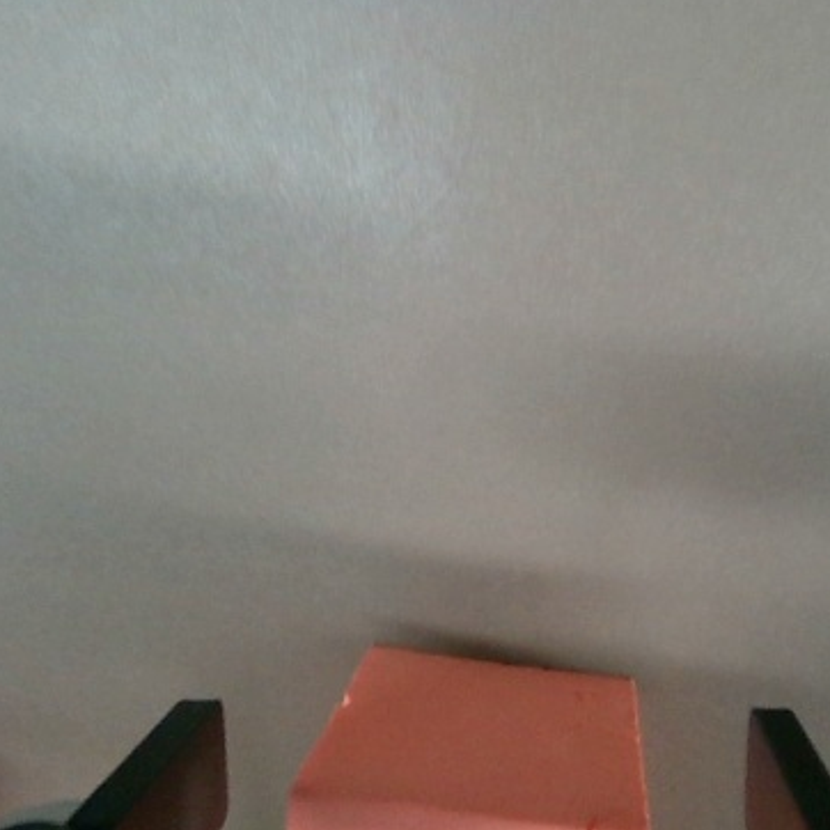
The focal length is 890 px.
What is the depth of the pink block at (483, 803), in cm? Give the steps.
Physical size ≈ 5.9 cm
Edges: (290, 803), (645, 803)
Size in pixels = 645 - 290 = 355 px
Distance from the camera = focal length × physical size / size in pixels = 890 × 5.9 / 355 = 14.8 cm
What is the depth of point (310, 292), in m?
0.195
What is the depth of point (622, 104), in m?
0.183
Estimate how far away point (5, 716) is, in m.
0.220
